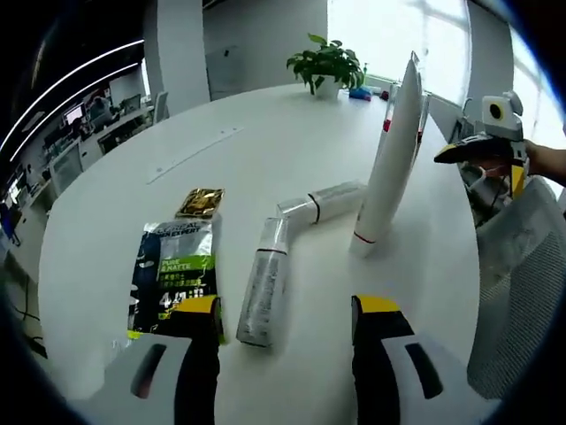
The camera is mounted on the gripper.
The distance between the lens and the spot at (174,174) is 315mm.
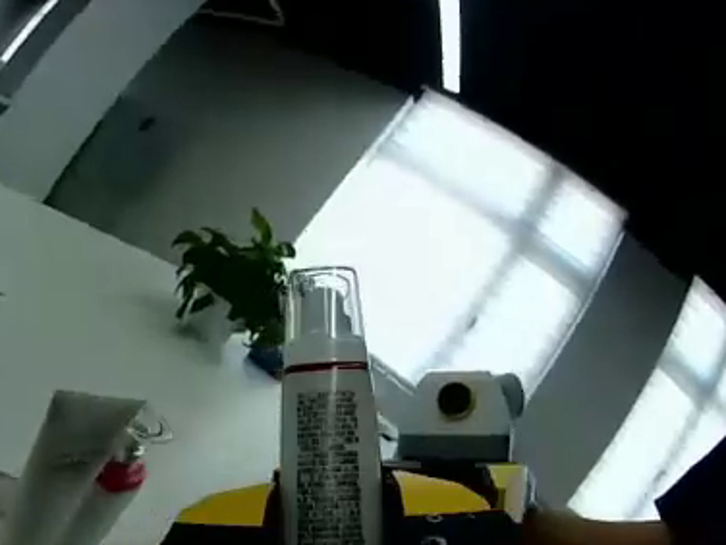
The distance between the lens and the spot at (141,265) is 1214mm.
